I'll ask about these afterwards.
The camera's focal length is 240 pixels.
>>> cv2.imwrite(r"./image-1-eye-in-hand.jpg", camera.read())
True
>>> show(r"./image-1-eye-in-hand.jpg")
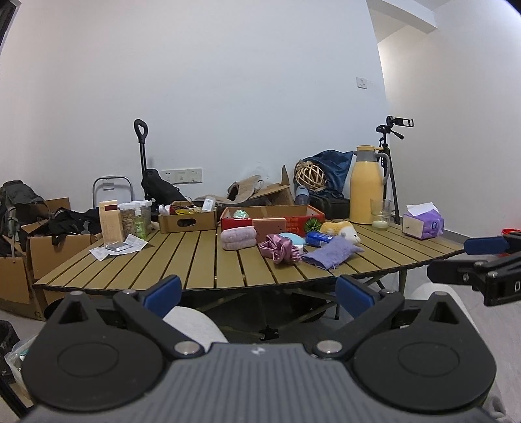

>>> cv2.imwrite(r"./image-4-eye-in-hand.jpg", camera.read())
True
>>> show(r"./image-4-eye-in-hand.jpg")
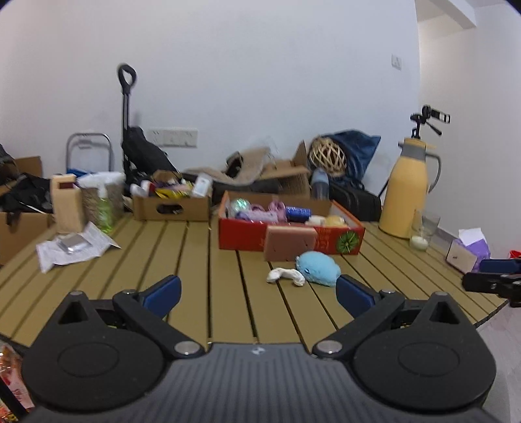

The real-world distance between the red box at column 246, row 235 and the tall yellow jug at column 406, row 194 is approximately 48.3 centimeters.
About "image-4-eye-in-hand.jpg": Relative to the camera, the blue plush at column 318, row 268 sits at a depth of 41.6 centimeters.
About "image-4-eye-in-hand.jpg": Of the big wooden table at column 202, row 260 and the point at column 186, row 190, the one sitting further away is the point at column 186, row 190.
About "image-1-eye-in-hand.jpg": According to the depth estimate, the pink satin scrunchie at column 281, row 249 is 52.1 centimeters from the camera.
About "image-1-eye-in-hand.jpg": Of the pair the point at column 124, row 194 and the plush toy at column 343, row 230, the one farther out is the point at column 124, row 194.
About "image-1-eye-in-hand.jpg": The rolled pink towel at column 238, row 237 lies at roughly 63.8 centimeters from the camera.
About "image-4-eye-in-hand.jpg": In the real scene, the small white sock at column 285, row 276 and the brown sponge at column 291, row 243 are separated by 7.6 centimeters, point to point.
